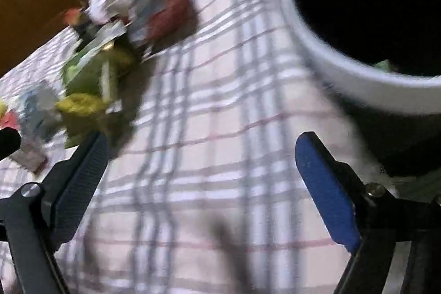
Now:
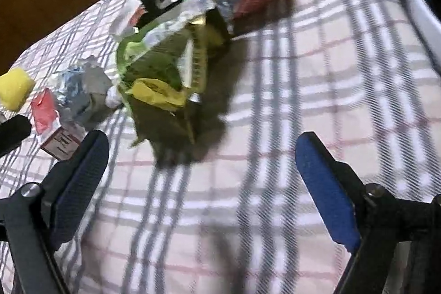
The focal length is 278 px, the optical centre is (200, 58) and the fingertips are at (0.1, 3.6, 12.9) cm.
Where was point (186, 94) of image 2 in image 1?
[106, 105]
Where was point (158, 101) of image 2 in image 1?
[75, 110]
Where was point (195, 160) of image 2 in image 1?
[112, 156]
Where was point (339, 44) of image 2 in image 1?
[225, 54]
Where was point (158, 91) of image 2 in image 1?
[80, 103]
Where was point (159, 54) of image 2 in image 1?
[88, 74]
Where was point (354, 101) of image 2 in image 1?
[231, 101]
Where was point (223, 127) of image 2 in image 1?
[132, 130]
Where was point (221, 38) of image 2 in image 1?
[130, 58]
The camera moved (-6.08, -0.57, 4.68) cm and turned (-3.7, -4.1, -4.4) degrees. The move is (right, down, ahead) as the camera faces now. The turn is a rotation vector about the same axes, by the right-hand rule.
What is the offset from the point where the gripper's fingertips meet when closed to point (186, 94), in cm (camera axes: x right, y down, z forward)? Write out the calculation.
Match in image 1: (106, 105)
Lens distortion: too large to triangulate
Estimated depth ≈ 19.2 cm
Right of the camera = (x − centre x) × depth ÷ focal length = (186 − 200) × 19.2 ÷ 278 = -1.0 cm
Down from the camera = (y − centre y) × depth ÷ focal length = (94 − 58) × 19.2 ÷ 278 = 2.5 cm
Offset = (right, down, depth) − fingertips = (-1.0, 2.5, 19.2) − (0.1, 3.6, 12.9) = (-1.1, -1.1, 6.3) cm
If I closed now, would that point be between the fingertips? no
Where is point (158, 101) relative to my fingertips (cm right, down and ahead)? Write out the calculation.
Match in image 1: (75, 110)
Lens distortion: too large to triangulate
Estimated depth ≈ 18.1 cm
Right of the camera = (x − centre x) × depth ÷ focal length = (158 − 200) × 18.1 ÷ 278 = -2.7 cm
Down from the camera = (y − centre y) × depth ÷ focal length = (101 − 58) × 18.1 ÷ 278 = 2.8 cm
Offset = (right, down, depth) − fingertips = (-2.7, 2.8, 18.1) − (0.1, 3.6, 12.9) = (-2.8, -0.8, 5.2) cm
If I closed now, would that point be between the fingertips? no
